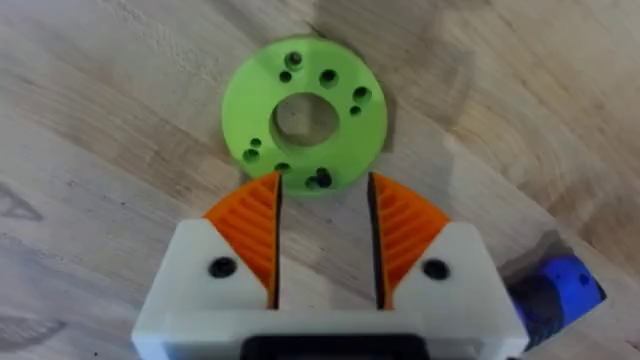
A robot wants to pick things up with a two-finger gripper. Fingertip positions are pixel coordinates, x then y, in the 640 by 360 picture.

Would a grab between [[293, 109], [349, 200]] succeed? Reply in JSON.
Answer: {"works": true}

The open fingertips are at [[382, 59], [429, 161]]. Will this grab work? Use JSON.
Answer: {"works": false, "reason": "slips"}

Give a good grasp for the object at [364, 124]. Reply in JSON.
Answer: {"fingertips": [[206, 109], [302, 113]]}

